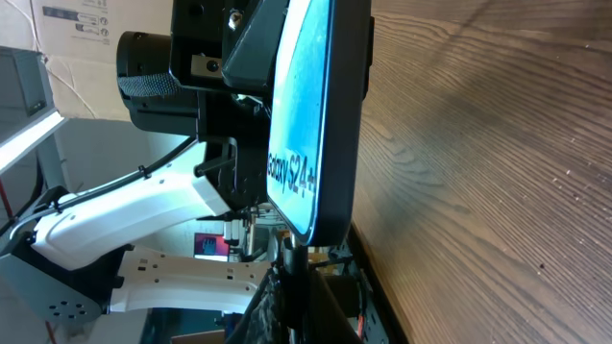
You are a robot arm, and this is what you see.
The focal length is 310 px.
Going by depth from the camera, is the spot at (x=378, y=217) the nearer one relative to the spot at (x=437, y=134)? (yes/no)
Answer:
no
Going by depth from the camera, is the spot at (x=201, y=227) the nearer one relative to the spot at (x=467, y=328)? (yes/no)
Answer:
no
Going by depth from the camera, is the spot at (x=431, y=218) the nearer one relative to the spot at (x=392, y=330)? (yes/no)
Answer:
yes
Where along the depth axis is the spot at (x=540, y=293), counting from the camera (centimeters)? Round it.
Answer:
Depth: 23 centimetres.
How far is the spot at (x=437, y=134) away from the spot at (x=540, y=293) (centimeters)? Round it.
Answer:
It's about 19 centimetres.
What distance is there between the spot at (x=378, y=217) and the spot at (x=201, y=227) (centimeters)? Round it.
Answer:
The distance is about 260 centimetres.
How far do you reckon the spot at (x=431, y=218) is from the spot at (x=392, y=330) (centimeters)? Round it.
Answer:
About 17 centimetres.
